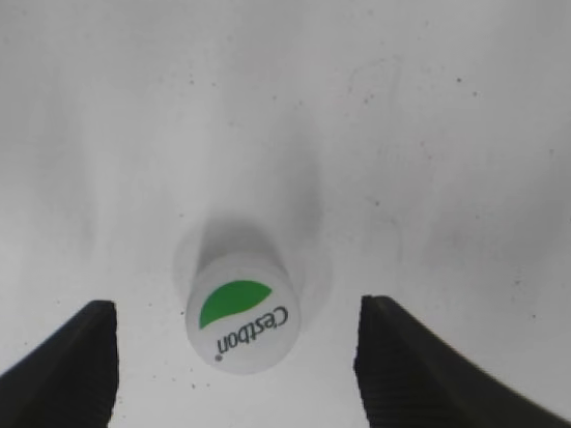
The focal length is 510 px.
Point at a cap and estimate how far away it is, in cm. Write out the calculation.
Position in the image: (241, 320)
Endpoints: (243, 251), (243, 374)
Size in pixels = 374 - 251 = 123 px
Real size ≈ 3.2 cm
Distance = focal length × real size / size in pixels = 510 × 3.2 / 123 = 13.3 cm
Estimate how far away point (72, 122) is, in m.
0.129
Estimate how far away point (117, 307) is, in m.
0.140
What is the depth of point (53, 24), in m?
0.123
